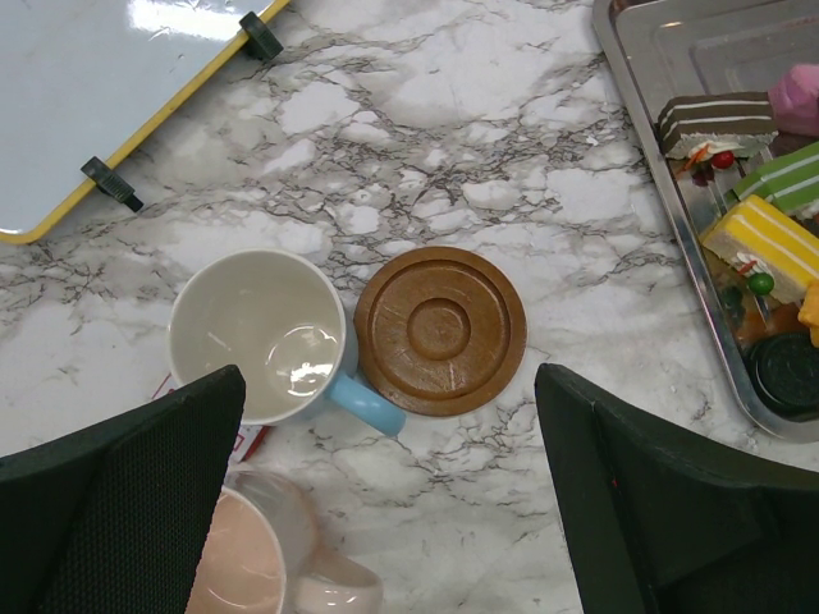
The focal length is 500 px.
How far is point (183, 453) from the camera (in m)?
0.109
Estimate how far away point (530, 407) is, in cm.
31.4
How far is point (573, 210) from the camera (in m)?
0.343
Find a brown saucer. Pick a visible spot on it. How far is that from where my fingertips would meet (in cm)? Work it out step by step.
Where the fingertips would meet: pixel (389, 376), depth ≈ 14.9 cm
Brown saucer: pixel (439, 314), depth ≈ 32.4 cm
Ahead = object depth - fingertip depth = 32.4 - 14.9 = 17.5 cm
Right of the fingertips ≈ 2.4 cm
Down from the fingertips ≈ -1.8 cm
Distance = √(ahead² + right² + down²) = √(17.5² + 2.4² + (-1.8)²) = 17.8 cm
